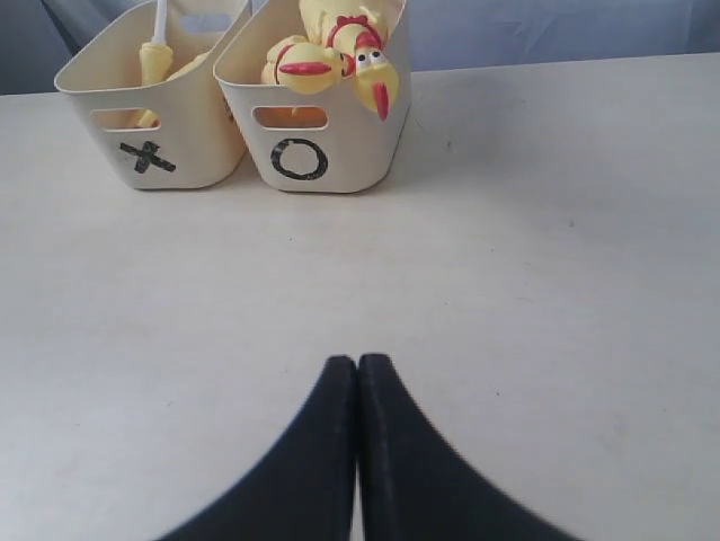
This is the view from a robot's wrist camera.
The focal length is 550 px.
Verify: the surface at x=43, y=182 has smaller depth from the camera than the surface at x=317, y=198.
no
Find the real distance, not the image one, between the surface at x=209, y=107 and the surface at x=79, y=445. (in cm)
~35.6 cm
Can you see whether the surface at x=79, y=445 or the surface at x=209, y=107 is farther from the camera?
the surface at x=209, y=107
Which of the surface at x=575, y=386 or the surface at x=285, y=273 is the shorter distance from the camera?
the surface at x=575, y=386
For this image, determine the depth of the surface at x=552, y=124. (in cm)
~64.5 cm
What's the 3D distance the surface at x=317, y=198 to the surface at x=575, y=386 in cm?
~33.6 cm
